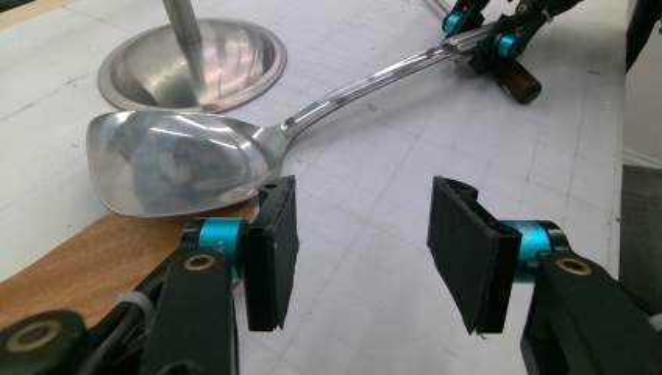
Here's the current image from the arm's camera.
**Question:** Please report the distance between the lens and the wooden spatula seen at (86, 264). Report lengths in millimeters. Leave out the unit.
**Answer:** 160

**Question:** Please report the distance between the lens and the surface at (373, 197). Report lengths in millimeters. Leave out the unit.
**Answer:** 196

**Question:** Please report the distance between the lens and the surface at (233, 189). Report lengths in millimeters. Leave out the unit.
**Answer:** 190

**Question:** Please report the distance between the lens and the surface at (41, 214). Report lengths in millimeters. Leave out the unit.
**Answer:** 184

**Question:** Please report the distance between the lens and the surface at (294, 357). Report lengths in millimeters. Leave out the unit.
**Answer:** 142

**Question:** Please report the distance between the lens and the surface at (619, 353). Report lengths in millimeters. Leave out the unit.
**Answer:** 48

